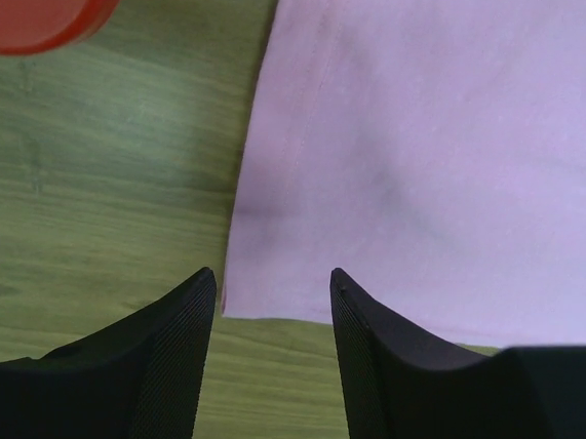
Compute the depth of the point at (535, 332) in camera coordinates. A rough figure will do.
23 cm

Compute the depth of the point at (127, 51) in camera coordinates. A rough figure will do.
14 cm

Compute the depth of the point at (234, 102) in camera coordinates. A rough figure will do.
15 cm

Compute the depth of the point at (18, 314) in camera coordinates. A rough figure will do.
19 cm

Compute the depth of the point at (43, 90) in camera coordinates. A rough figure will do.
15 cm

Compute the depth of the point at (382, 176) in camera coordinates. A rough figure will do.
17 cm

